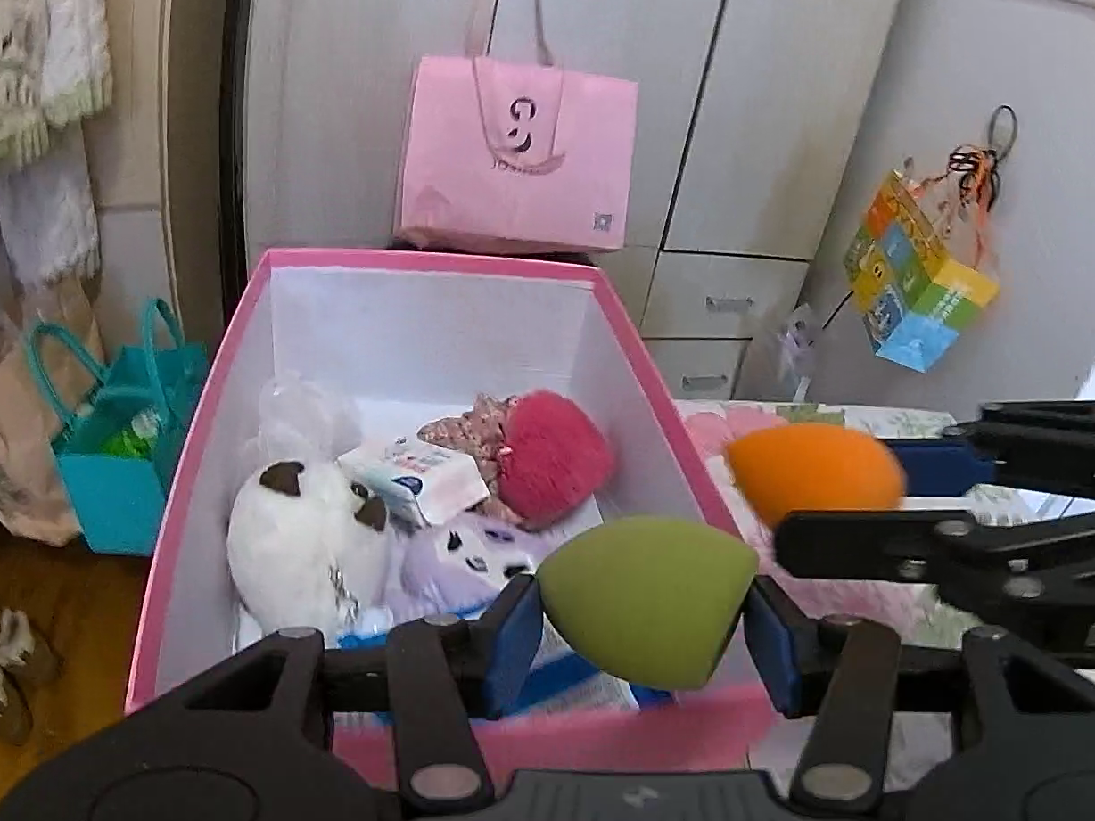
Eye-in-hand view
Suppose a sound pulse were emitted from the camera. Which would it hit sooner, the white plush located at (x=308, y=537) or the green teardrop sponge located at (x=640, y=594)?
the green teardrop sponge

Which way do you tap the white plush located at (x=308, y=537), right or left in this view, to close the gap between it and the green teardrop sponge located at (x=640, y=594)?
right

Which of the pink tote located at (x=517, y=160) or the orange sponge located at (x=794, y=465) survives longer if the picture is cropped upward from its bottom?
the pink tote

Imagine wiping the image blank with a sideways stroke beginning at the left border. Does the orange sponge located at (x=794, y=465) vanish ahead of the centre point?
no

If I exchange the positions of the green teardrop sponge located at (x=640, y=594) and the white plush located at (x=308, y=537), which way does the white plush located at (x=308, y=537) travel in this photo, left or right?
right

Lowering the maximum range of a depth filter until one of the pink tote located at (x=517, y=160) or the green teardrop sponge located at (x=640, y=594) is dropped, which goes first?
the pink tote

